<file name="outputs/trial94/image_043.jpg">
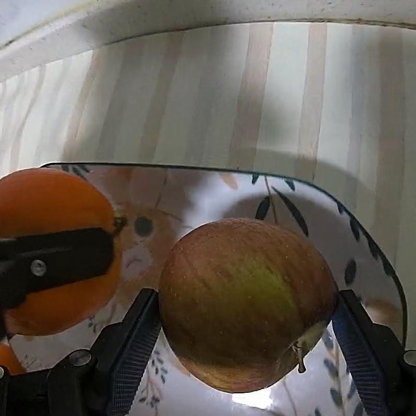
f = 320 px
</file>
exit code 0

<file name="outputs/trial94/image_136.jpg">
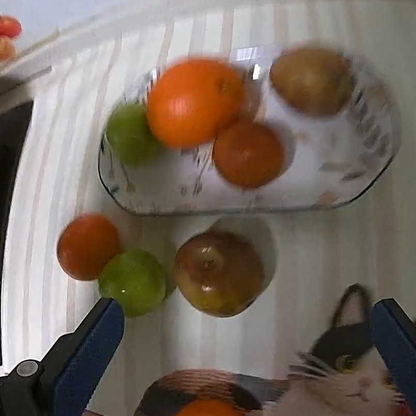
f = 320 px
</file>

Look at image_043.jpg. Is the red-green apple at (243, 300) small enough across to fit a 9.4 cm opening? Yes.
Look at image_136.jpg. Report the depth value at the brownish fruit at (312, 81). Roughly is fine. 22 cm.
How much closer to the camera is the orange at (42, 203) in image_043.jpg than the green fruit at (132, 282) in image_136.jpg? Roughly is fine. 10 cm.
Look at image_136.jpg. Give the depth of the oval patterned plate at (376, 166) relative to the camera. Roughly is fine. 23 cm.
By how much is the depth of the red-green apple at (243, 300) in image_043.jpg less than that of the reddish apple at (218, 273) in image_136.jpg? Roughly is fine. 12 cm.
